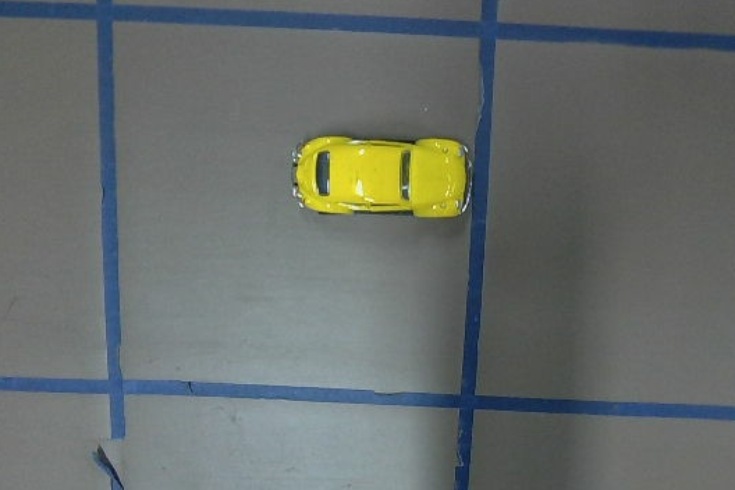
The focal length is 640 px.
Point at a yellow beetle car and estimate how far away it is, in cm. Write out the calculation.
Position in the image: (380, 174)
Edge pixels: (294, 176), (470, 178)
Apparent size = √((470 - 294)² + (178 - 176)²) = 176 px
Physical size ≈ 11.0 cm
Depth = focal length × physical size / apparent size = 640 × 11.0 / 176 = 40.0 cm
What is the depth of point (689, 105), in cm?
41.1
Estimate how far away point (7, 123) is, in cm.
41.1
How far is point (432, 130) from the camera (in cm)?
41.5
